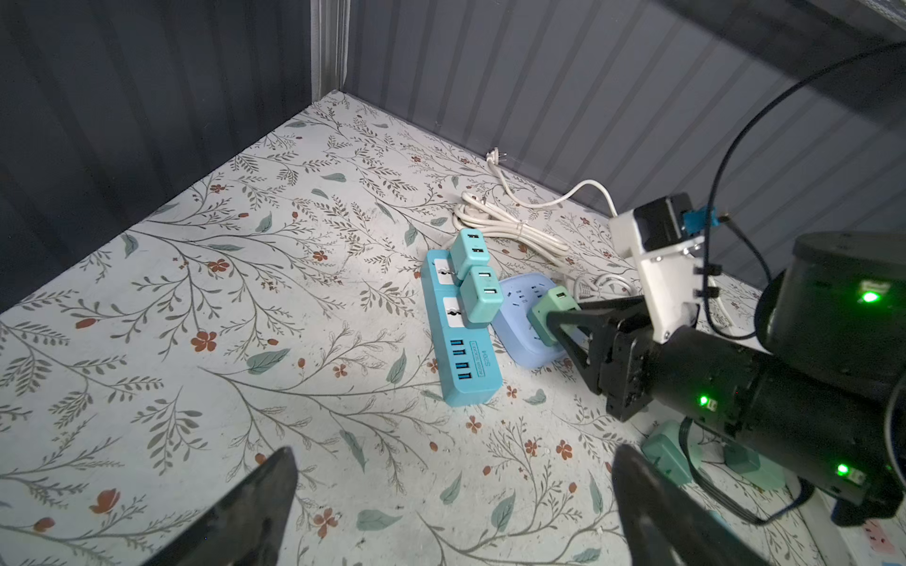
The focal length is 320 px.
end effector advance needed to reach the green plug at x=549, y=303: 21 centimeters
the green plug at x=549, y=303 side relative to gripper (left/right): right
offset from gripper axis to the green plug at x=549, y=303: right 10 centimeters / down 7 centimeters
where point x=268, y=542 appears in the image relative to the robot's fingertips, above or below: below
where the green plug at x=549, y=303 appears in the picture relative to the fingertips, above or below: above
